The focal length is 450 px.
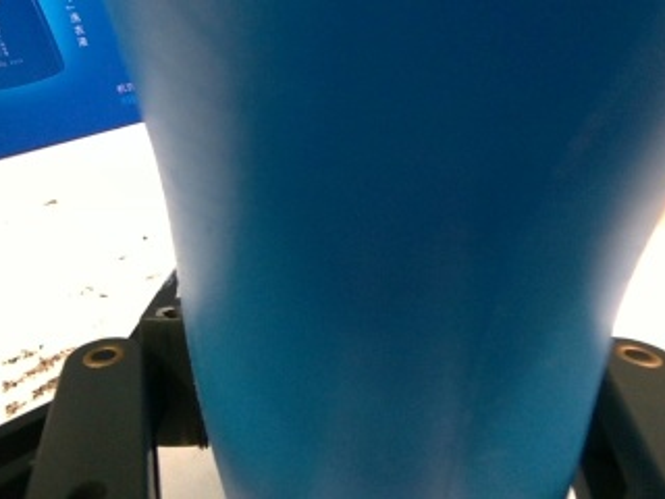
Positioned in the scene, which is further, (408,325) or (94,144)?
(94,144)

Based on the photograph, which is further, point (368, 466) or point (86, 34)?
point (86, 34)

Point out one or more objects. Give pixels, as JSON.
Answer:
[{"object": "bottle", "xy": [400, 258]}]

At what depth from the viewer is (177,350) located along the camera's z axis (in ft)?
0.26

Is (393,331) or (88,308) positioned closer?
(393,331)

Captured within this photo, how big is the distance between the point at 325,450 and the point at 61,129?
1.087ft

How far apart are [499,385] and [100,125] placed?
0.34 m

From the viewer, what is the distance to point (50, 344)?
0.17 m

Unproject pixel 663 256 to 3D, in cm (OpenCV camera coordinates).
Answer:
(14.6, 0.3, 20.9)

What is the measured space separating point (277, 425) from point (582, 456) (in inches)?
1.87

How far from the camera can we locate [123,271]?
20.3 cm

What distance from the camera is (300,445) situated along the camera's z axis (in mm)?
61

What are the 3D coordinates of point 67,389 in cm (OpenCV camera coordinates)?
(-4.0, 2.1, 6.5)

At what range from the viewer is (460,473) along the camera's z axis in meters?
0.06

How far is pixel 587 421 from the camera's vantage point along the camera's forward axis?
67 millimetres

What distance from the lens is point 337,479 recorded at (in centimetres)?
6.3

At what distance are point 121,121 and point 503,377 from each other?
345mm

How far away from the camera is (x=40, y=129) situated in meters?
0.30
